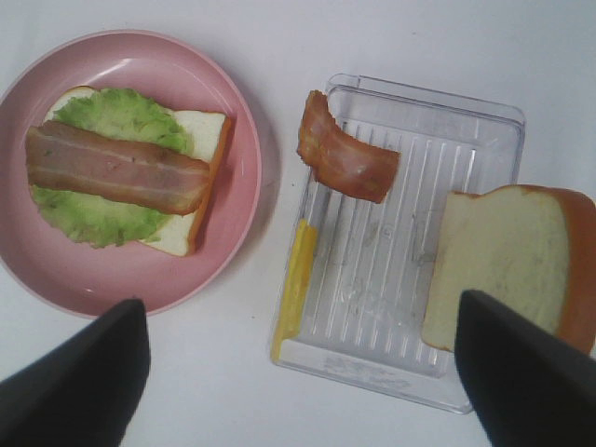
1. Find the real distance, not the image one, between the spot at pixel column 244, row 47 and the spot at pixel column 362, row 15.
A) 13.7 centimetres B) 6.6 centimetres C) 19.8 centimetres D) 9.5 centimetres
D
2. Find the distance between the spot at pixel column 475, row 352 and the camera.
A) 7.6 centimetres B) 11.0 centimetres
B
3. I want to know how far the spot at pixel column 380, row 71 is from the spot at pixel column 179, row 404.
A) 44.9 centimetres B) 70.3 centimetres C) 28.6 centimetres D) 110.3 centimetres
C
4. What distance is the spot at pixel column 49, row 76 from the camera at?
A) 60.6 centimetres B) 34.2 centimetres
B
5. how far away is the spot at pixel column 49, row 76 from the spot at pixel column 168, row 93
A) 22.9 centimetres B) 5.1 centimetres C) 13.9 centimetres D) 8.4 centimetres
D
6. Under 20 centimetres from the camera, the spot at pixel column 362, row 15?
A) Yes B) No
B
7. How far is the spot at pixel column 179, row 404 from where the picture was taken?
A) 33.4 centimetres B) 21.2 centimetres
A
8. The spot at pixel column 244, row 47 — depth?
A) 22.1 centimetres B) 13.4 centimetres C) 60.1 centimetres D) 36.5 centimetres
D
